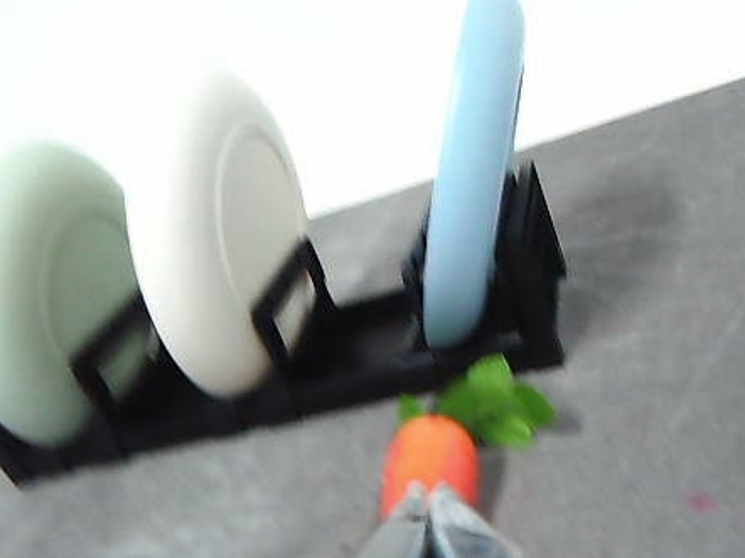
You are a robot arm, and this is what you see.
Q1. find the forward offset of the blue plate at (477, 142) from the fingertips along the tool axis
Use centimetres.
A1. about 23.2 cm

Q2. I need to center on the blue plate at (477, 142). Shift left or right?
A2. right

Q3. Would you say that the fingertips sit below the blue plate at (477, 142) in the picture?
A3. yes

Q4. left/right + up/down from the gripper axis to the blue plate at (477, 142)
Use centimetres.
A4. right: 2.2 cm, up: 4.2 cm

